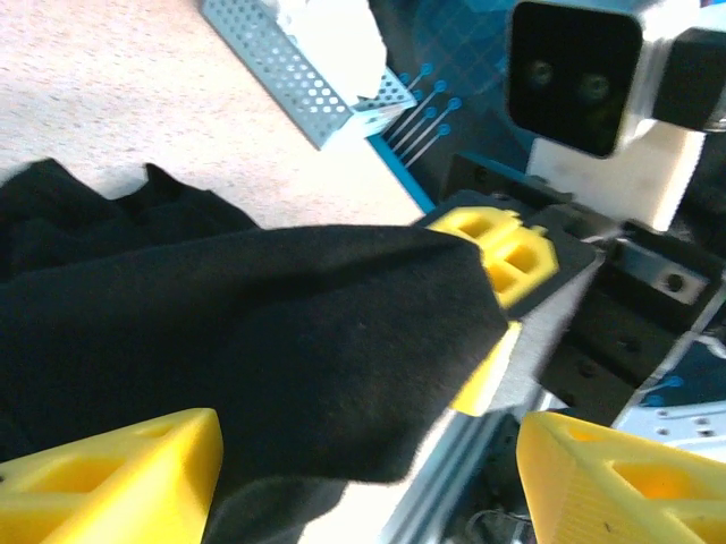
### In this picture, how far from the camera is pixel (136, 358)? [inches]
4.3 in

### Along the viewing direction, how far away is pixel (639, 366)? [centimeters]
13.9 cm

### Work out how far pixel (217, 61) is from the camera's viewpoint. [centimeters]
58.5 cm

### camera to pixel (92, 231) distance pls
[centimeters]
28.4 cm

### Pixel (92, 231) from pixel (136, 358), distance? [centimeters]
21.7 cm

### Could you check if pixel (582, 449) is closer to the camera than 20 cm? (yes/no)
yes

